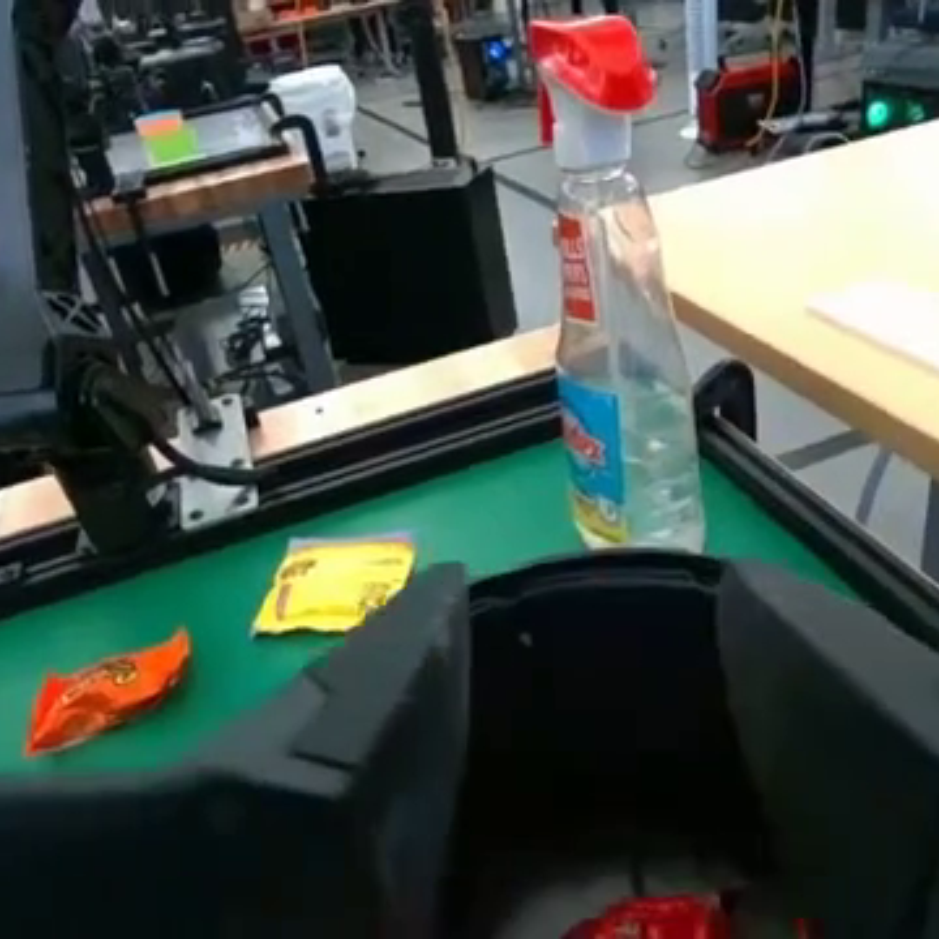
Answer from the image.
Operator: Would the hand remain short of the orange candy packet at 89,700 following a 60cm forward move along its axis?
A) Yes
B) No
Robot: B)
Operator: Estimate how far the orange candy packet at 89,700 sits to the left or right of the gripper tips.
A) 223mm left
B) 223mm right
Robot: A)
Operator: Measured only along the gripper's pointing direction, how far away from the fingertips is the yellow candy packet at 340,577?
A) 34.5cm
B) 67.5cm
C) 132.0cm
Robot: A)
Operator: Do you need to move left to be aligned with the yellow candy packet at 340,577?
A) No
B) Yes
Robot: B)
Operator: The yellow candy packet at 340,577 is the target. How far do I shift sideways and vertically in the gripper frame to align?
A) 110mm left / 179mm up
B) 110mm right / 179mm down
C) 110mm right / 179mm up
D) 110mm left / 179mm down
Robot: D)
